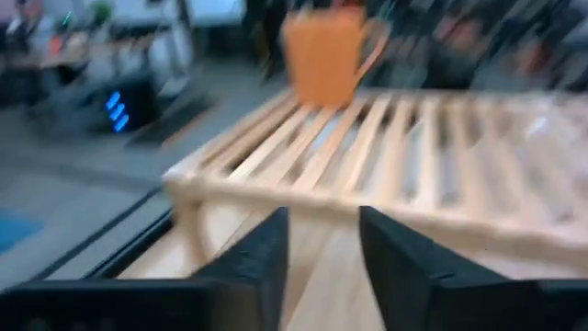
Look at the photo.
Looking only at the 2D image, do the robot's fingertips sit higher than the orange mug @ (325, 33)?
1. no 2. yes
1. no
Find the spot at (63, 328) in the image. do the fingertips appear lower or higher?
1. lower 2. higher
2. higher
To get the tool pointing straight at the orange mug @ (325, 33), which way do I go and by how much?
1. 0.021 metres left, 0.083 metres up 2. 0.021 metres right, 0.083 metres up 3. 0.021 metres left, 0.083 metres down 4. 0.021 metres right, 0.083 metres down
2. 0.021 metres right, 0.083 metres up
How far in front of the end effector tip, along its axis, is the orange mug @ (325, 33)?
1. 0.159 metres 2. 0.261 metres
2. 0.261 metres
